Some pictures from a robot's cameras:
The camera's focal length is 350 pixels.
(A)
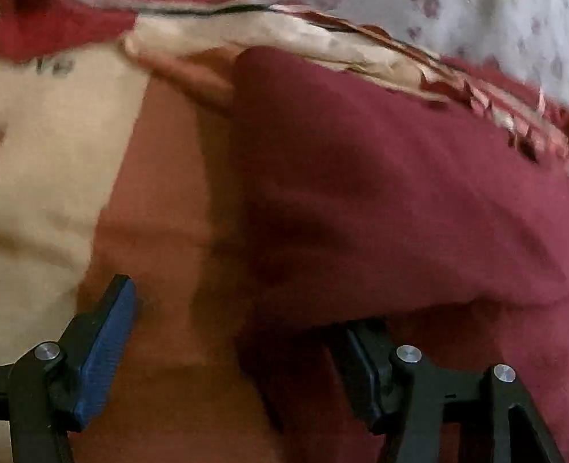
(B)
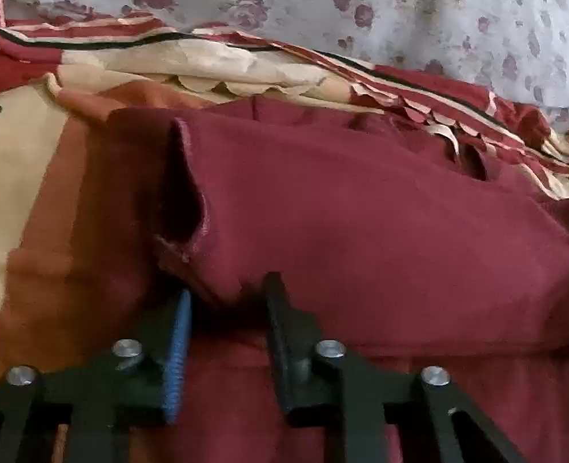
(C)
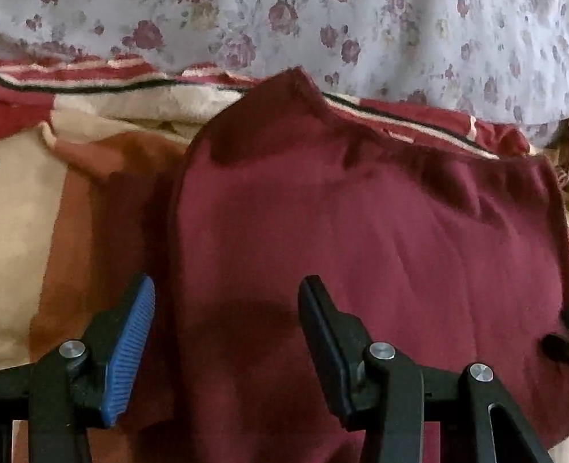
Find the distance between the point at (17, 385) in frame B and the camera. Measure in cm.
The point at (17, 385) in frame B sits about 5.6 centimetres away.

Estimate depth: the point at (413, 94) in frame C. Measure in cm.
Its depth is about 31.2 centimetres.

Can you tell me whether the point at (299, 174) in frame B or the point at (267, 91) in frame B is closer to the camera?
The nearer one is the point at (299, 174) in frame B.

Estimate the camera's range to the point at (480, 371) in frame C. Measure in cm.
Close to 7.6 centimetres.

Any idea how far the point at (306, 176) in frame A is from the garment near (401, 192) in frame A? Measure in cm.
About 3.3 centimetres.

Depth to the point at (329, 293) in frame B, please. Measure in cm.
I'd estimate 13.1 centimetres.

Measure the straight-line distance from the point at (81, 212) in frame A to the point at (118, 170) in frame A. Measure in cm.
roughly 2.7 centimetres

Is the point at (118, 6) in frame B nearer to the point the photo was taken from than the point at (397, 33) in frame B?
Yes.

